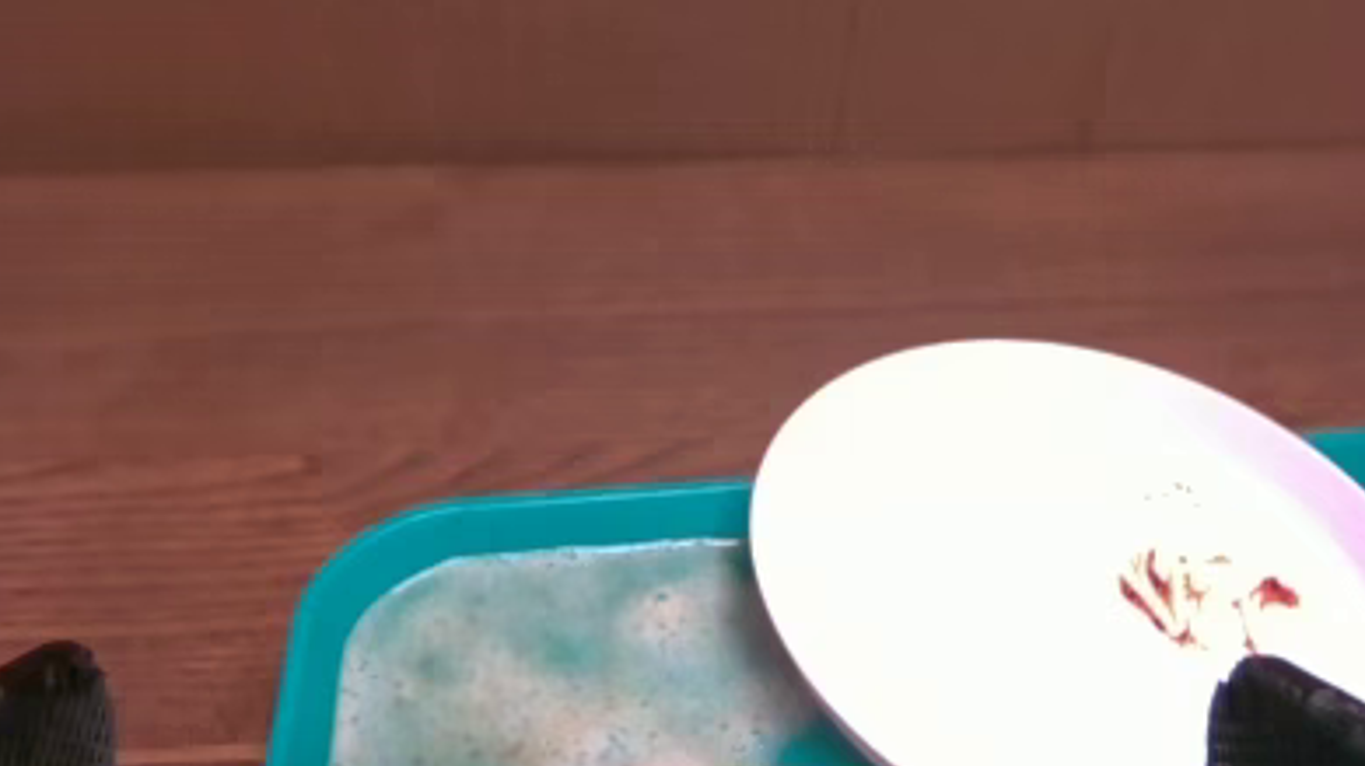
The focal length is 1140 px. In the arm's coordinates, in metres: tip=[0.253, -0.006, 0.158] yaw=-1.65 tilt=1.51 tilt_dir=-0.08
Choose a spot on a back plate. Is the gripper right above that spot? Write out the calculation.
Back plate: at (1076, 585)
Where the gripper would land: below the picture
Offset right in the picture ≈ 0.126 m
Offset up in the picture ≈ 0.184 m
Picture right, in the arm's axes = (cos(yaw), sin(yaw)) = (cos(-1.65), sin(-1.65)) = (-0.079, -0.997)
Picture up, in the arm's axes = (-sin(yaw), cos(yaw)) = (0.997, -0.079)
Move = offset right · picture right + offset up · picture up = 0.126 · (-0.079, -0.997) + 0.184 · (0.997, -0.079) = (0.173, -0.140) m
New position = tip + move = (0.253, -0.006) + (0.173, -0.140) = (0.426, -0.146) m
Length of the move = √(0.173² + (-0.140)²) = 0.223 m
Lined up (within 0.02 m)? 0.223 ≥ 0.02, so no
